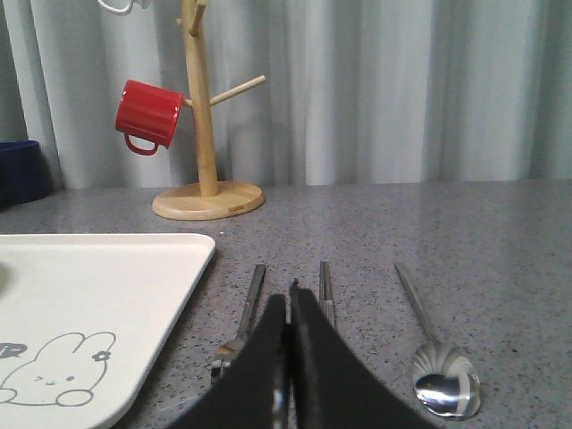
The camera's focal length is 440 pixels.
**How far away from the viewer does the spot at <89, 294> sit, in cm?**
Depth: 36.9 centimetres.

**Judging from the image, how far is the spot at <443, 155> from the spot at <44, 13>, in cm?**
I'd say 61.7 centimetres.

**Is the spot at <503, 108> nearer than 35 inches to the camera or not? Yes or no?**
yes

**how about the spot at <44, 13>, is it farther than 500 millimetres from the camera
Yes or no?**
yes

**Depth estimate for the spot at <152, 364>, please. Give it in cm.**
It's 26.5 centimetres away.

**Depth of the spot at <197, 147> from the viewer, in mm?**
It's 577 millimetres away.

